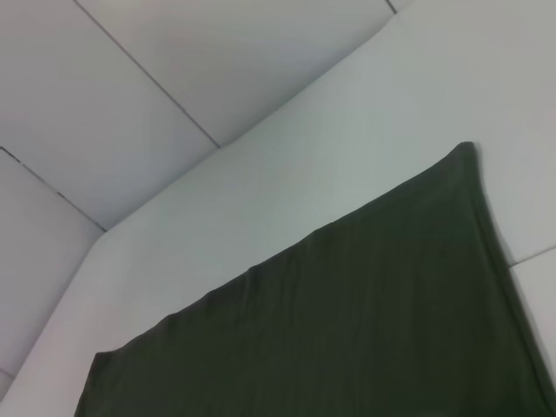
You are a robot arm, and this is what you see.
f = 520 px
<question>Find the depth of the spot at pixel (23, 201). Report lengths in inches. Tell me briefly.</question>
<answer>The estimated depth of the spot at pixel (23, 201) from the camera is 42.6 inches.</answer>
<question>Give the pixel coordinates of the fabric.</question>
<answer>(347, 322)</answer>
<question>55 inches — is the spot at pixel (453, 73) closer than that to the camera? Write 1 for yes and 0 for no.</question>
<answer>1</answer>
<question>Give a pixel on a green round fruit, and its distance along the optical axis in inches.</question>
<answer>I can't answer that: there isn't a green round fruit in the photo.</answer>
